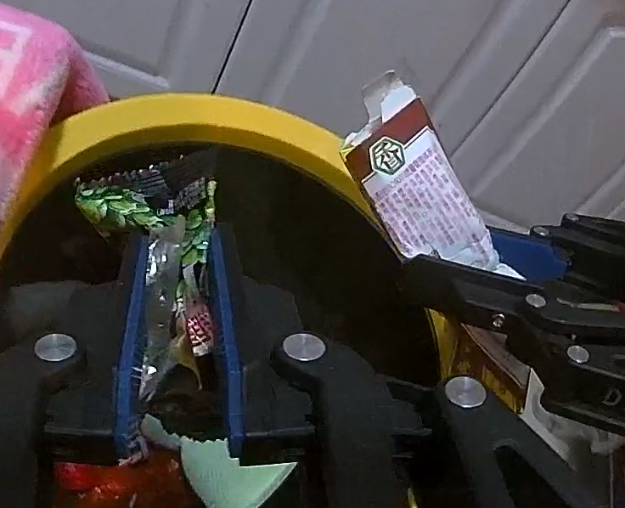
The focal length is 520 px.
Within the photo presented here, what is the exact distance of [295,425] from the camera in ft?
0.247

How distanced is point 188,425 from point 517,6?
68.3 centimetres

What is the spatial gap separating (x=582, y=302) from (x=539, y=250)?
0.041 meters

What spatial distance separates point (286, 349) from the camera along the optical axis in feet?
0.278

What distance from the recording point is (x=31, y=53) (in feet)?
0.626

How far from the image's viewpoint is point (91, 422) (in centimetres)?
6.9

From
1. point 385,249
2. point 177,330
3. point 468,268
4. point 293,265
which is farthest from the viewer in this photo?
point 293,265

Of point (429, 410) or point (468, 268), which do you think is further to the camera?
point (468, 268)

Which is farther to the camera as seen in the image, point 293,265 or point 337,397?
point 293,265

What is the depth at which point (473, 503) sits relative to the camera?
62mm

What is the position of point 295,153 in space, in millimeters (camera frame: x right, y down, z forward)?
(-10, -59, 307)

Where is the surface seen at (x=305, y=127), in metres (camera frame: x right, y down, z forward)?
(-0.004, -0.075, 0.309)

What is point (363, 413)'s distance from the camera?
7.5 cm

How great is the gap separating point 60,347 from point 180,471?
349mm

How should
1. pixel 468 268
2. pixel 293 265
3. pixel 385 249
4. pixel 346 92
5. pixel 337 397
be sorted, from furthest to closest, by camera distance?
pixel 346 92 → pixel 293 265 → pixel 385 249 → pixel 468 268 → pixel 337 397

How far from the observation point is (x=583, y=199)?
89.6 centimetres

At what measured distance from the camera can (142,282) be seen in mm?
97

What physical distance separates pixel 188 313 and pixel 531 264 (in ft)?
0.462

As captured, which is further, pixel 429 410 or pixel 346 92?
pixel 346 92

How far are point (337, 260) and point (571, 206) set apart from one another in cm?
74.7

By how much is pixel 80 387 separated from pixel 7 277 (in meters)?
0.171

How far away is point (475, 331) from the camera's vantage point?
7.41 inches

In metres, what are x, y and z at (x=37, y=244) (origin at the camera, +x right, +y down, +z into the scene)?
(-0.134, -0.001, 0.235)
